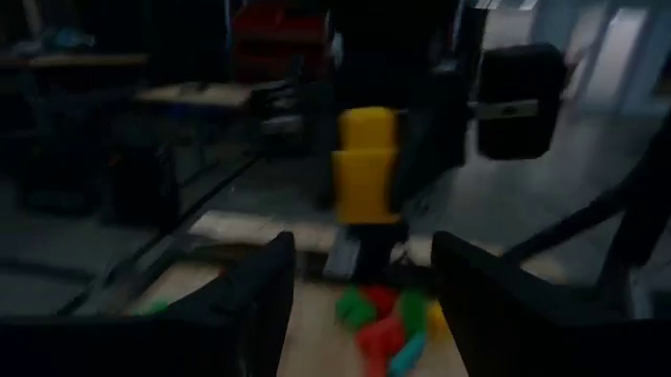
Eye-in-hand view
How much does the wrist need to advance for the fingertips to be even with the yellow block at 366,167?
Still 6.5 cm.

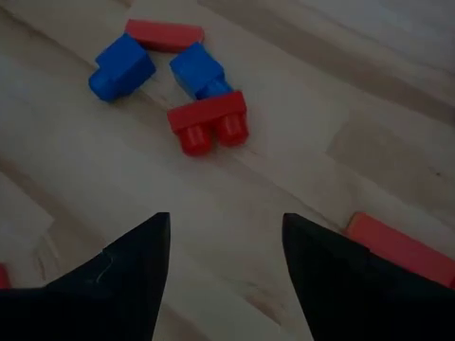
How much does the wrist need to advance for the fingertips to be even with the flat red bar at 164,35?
Still 22.2 cm.

